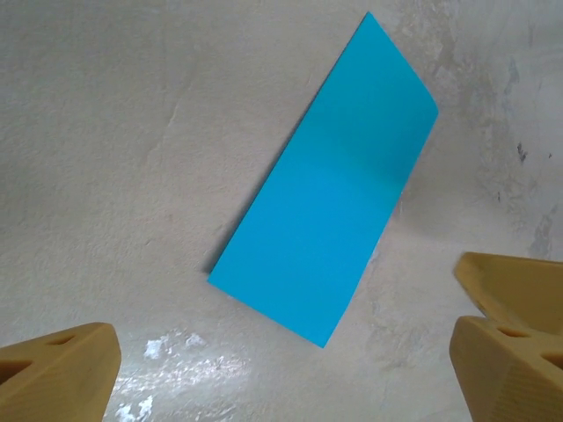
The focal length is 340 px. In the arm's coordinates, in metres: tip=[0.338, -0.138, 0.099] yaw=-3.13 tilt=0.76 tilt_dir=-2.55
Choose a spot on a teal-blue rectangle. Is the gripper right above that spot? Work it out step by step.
Teal-blue rectangle: at (294, 259)
Going straight down, the gripper lands at: (169, 272)
Offset right in the picture ≈ 0.074 m
Offset up in the picture ≈ -0.003 m
Picture right, in the arm's axes = (cos(yaw), sin(yaw)) = (cos(-3.13), sin(-3.13)) = (-1.000, -0.012)
Picture up, in the arm's axes = (-sin(yaw), cos(yaw)) = (0.012, -1.000)
Move = offset right * picture right + offset up * picture up = 0.074 * (-1.000, -0.012) + (-0.003) * (0.012, -1.000) = (-0.074, 0.002) m
Target = tip + move = (0.338, -0.138) + (-0.074, 0.002) = (0.264, -0.136) m
Distance to move = sqrt((-0.074)^2 + 0.002^2) = 0.074 m
Lined up (within 0.02 m)? 0.074 >= 0.02, so no
